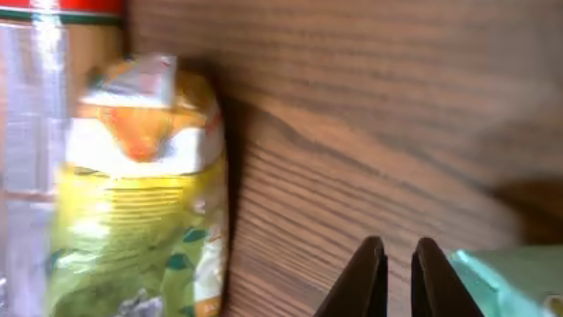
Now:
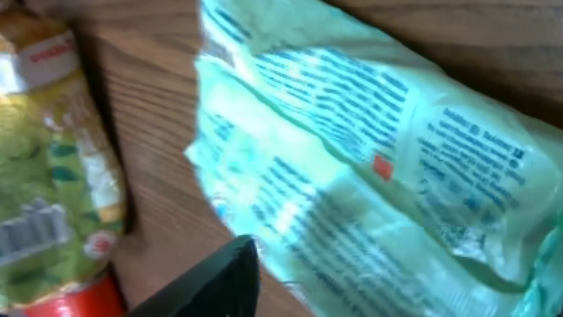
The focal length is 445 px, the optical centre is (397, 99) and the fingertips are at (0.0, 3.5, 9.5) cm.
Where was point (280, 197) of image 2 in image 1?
out of view
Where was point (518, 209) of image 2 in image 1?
out of view
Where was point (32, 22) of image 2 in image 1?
[199, 84]
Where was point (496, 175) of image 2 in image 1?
out of view
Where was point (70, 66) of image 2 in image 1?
[222, 137]
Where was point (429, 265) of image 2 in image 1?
out of view
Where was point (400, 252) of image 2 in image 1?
out of view
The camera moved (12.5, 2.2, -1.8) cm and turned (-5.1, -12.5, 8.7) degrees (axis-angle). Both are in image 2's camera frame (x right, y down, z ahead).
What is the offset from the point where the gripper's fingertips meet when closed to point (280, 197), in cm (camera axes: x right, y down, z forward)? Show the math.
In image 1: out of view, so can't triangulate
Estimated depth ≈ 11.2 cm
Right of the camera = (x - centre x) × depth / focal length = (280 - 397) × 11.2 / 445 = -2.9 cm
Down from the camera = (y - centre y) × depth / focal length = (197 - 99) × 11.2 / 445 = 2.5 cm
From the fingertips = (right, down, depth) - fingertips = (-2.9, 2.5, 11.2) - (0.0, 3.5, 9.5) = (-2.9, -1.0, 1.7) cm
Would closing now pinch that exact spot? no
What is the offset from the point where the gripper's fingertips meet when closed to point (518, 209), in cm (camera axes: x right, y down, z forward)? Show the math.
In image 1: out of view, so can't triangulate
Estimated depth ≈ 8.3 cm
Right of the camera = (x - centre x) × depth / focal length = (518 - 397) × 8.3 / 445 = 2.3 cm
Down from the camera = (y - centre y) × depth / focal length = (209 - 99) × 8.3 / 445 = 2.1 cm
From the fingertips = (right, down, depth) - fingertips = (2.3, 2.1, 8.3) - (0.0, 3.5, 9.5) = (2.3, -1.4, -1.2) cm
Would closing now pinch that exact spot? maybe
